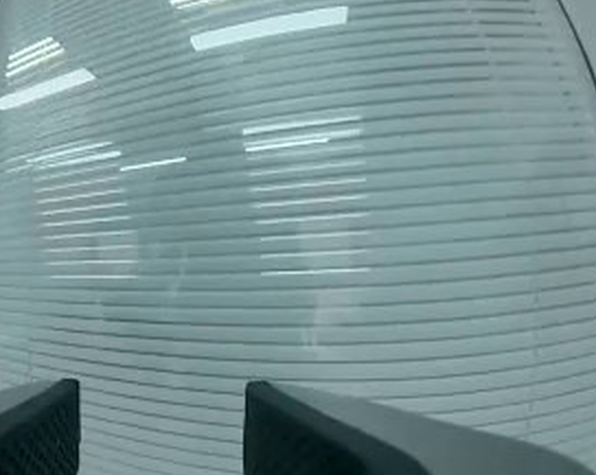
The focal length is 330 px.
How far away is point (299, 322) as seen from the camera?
1.170ft

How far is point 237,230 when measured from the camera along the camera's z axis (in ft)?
1.185

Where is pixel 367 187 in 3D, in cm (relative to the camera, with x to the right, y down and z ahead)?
(7.3, -5.1, 35.9)

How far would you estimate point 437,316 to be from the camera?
351 millimetres

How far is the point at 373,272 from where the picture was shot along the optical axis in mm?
355

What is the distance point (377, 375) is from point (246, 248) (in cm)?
19.2

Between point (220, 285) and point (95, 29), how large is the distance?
432mm

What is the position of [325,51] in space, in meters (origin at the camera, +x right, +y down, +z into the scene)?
(0.043, -0.214, 0.367)

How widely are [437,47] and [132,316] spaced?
0.482 m

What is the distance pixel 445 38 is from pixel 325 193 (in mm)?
237

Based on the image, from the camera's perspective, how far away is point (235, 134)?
0.367 meters

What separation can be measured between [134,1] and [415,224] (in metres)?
0.486

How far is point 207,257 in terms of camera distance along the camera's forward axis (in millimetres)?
362

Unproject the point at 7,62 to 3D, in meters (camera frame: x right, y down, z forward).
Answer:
(-0.494, -0.321, 0.385)

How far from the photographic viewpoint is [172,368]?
36.1 centimetres

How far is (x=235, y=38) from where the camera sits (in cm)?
37.3

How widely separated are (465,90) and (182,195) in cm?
34.3

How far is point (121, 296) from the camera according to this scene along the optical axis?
364 millimetres
